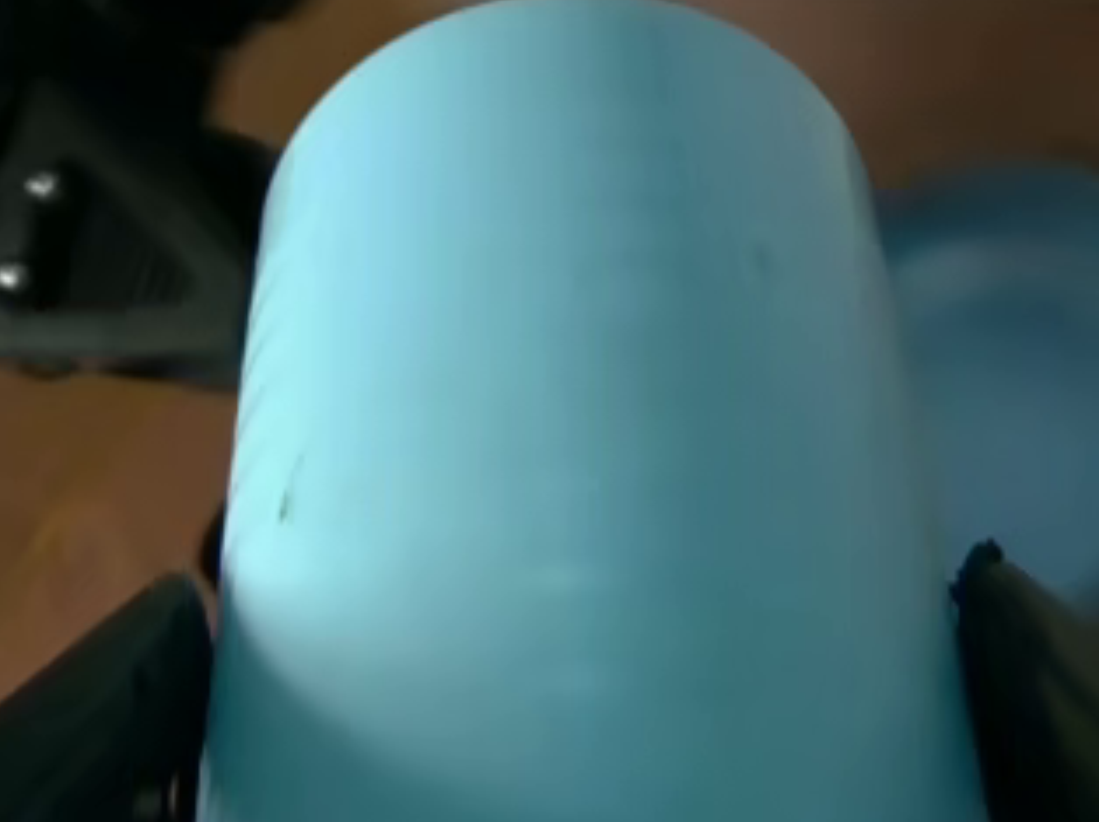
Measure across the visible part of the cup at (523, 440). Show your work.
Physical size ~ 5.7 cm
Edges: (236, 440), (918, 440)
Apparent size = 918 - 236 = 682 px
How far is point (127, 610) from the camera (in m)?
0.084
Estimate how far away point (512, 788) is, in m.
0.069
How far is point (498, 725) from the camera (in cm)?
7.0
